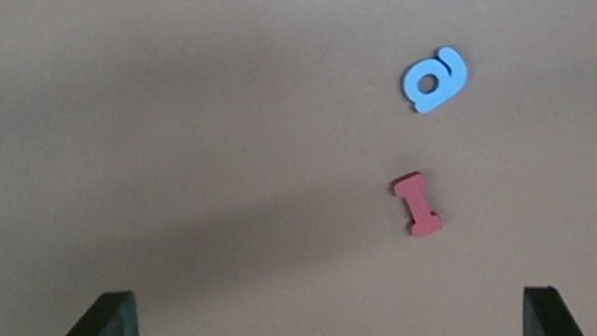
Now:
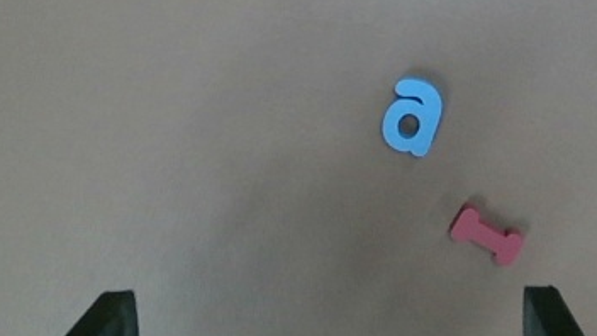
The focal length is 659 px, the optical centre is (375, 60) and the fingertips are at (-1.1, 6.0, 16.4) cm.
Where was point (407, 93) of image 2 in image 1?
[439, 57]
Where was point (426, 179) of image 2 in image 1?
[408, 135]
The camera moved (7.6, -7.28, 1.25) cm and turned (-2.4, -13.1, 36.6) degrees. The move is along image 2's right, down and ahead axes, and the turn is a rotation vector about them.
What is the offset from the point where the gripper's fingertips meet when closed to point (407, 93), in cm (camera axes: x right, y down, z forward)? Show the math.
Same point in image 1: (439, 57)
Lens distortion: small
Corrected for the turn = (439, 57) rotated by (2.4, 13.1, -36.6) degrees = (563, -57)
Parallax in x = 563 − 407 = 156 px
Pixels from centre = 563 − 375 = 188 px
Depth = (focal length × move right − pixels from centre × move ahead) / parallax = (659 × 7.6 − 188 × 1.25) / 156 = (5008.4 − 235) / 156 = 4773.4 / 156 = 30.6 cm
Right of the camera = (x − centre x) × depth / focal length = (407 − 375) × 30.6 / 659 = 1.5 cm
Down from the camera = (y − centre y) × depth / focal length = (93 − 60) × 30.6 / 659 = 1.5 cm
From the fingertips = (right, down, depth) − fingertips = (1.5, 1.5, 30.6) − (-1.1, 6.0, 16.4) = (2.6, -4.5, 14.2) cm
Between the fingers? no
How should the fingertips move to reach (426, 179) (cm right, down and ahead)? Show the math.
Same point in image 1: (408, 135)
Lens distortion: small
Corrected for the turn = (408, 135) rotated by (2.4, 13.1, -36.6) degrees = (585, 28)
Parallax in x = 585 − 426 = 159 px
Pixels from centre = 585 − 375 = 210 px
Depth = (focal length × move right − pixels from centre × move ahead) / parallax = (659 × 7.6 − 210 × 1.25) / 159 = (5008.4 − 262.5) / 159 = 4745.9 / 159 = 29.8 cm
Right of the camera = (x − centre x) × depth / focal length = (426 − 375) × 29.8 / 659 = 2.3 cm
Down from the camera = (y − centre y) × depth / focal length = (179 − 60) × 29.8 / 659 = 5.4 cm
From the fingertips = (right, down, depth) − fingertips = (2.3, 5.4, 29.8) − (-1.1, 6.0, 16.4) = (3.4, -0.6, 13.4) cm
Between the fingers? no
